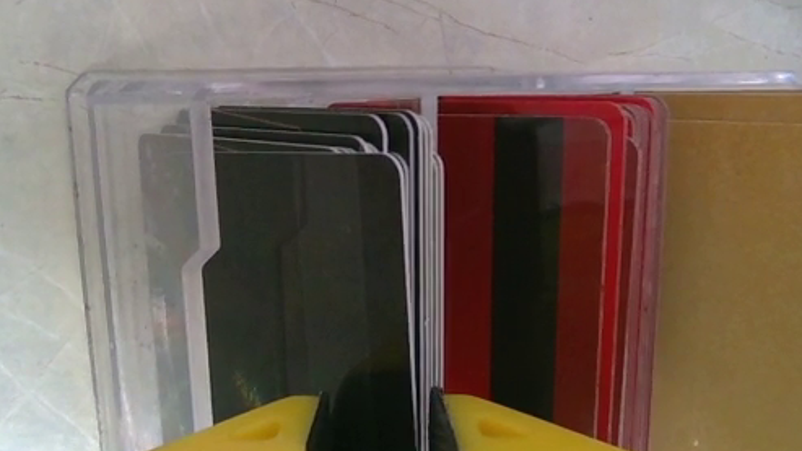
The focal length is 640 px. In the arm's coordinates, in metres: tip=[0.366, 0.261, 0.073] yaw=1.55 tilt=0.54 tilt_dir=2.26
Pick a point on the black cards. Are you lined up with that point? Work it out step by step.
Black cards: at (295, 267)
Going straight down, the gripper lands at: (376, 425)
Gap right in the picture ≈ -0.008 m
Gap up in the picture ≈ 0.022 m
Picture right, in the arm's axes = (cos(yaw), sin(yaw)) = (cos(1.55), sin(1.55)) = (0.021, 1.000)
Picture up, in the arm's axes = (-sin(yaw), cos(yaw)) = (-1.000, 0.021)
Move = gap right × picture right + gap up × picture up = -0.008 × (0.021, 1.000) + 0.022 × (-1.000, 0.021) = (-0.022, -0.008) m
New position = tip + move = (0.366, 0.261) + (-0.022, -0.008) = (0.344, 0.253) m
Distance to move = √((-0.022)² + (-0.008)²) = 0.023 m
Lined up (within 0.02 m)? 0.023 ≥ 0.02, so no
